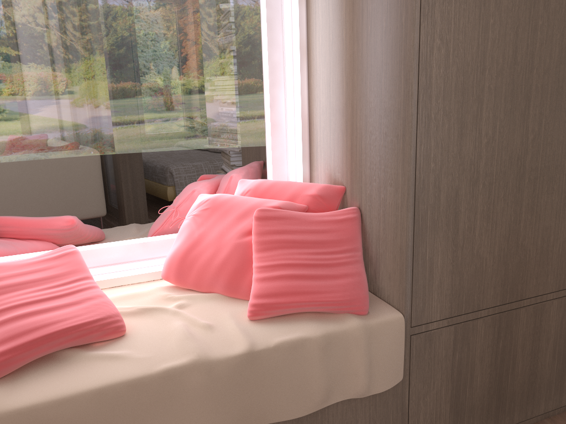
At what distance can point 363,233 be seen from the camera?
5.03 feet

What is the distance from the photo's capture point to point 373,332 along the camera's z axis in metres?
1.33

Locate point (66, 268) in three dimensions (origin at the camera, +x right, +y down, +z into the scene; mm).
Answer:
(-611, 160, 1385)

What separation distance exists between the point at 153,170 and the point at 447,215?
1.00 metres

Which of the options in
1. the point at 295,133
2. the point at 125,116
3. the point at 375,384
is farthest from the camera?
the point at 295,133

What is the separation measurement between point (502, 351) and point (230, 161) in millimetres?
1134

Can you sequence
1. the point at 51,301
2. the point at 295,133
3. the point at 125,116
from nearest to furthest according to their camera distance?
the point at 51,301 → the point at 125,116 → the point at 295,133

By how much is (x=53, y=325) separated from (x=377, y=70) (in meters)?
1.07

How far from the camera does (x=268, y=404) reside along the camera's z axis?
1.25 m

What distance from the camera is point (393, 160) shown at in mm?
1339

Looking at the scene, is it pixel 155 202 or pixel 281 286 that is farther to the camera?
pixel 155 202

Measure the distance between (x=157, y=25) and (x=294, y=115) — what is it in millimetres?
568

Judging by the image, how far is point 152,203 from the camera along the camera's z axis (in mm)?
1762

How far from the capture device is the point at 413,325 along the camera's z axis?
140 centimetres

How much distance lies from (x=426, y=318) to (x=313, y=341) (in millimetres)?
370

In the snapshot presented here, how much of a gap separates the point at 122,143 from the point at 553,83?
4.47 ft

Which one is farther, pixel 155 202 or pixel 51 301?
pixel 155 202

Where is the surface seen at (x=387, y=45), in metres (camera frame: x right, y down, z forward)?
(0.28, -0.44, 1.30)

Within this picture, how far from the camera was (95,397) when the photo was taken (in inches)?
42.2

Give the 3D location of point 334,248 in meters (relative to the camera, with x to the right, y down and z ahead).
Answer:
(0.15, 0.11, 1.44)

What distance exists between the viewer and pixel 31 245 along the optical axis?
5.37ft

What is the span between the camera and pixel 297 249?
4.70 ft
